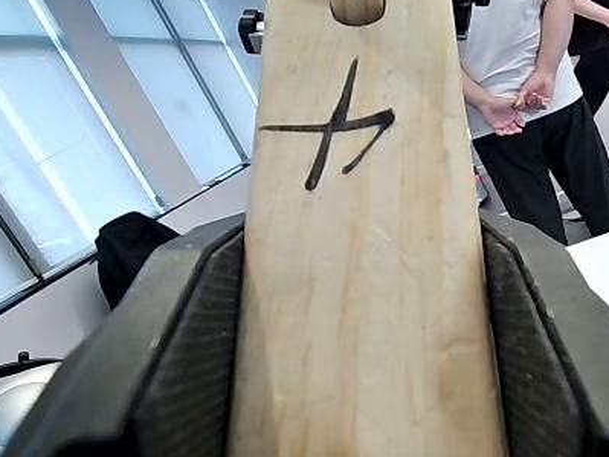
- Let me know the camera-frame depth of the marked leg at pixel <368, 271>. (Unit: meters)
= 0.081
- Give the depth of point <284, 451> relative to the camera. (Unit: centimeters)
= 7.5
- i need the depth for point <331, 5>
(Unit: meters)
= 0.095
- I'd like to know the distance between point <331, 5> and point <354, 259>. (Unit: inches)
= 2.1
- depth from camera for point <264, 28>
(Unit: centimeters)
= 10.0
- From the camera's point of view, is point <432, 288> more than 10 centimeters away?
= No.
